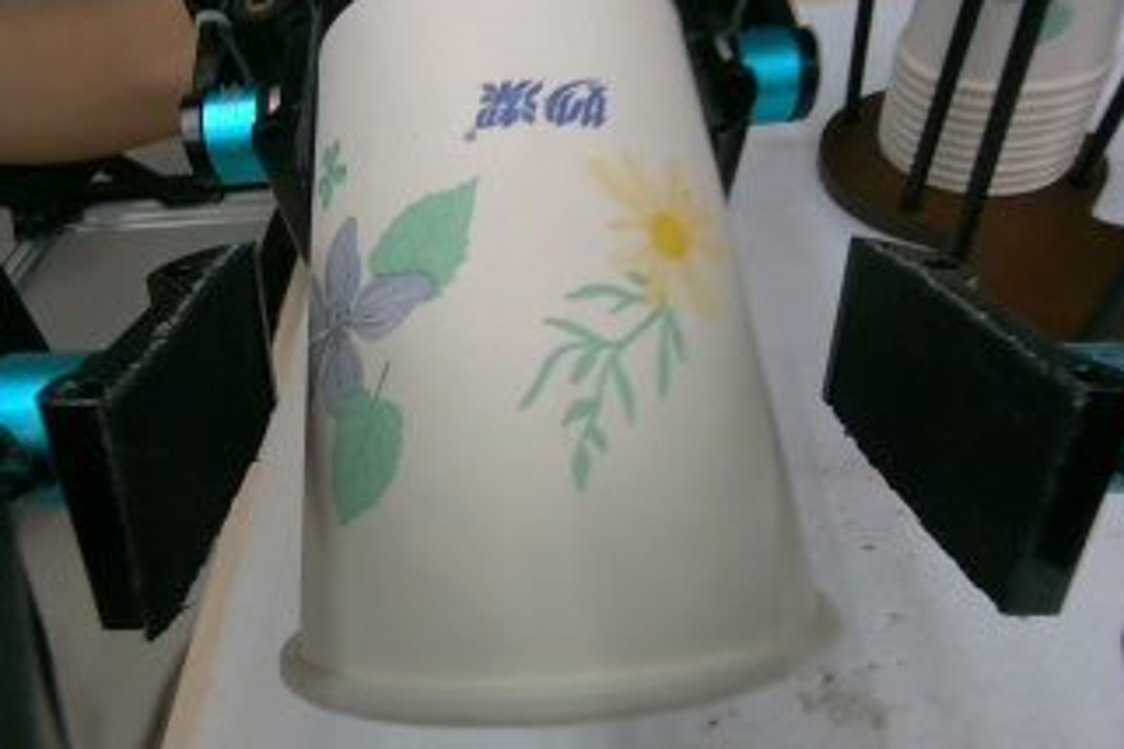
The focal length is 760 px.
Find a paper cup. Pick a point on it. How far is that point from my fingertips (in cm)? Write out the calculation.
Where the fingertips would meet: at (549, 372), depth ≈ 11.2 cm
Paper cup: at (558, 568), depth ≈ 6.9 cm
Ahead = object depth − fingertip depth = 6.9 − 11.2 = -4.3 cm
Right of the fingertips ≈ -0.3 cm
Down from the fingertips ≈ 1.5 cm
Total distance = √(ahead² + right² + down²) = √((-4.3)² + (-0.3)² + 1.5²) = 4.6 cm
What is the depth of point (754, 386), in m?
0.084
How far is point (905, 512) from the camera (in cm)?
22.5
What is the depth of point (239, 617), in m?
0.235
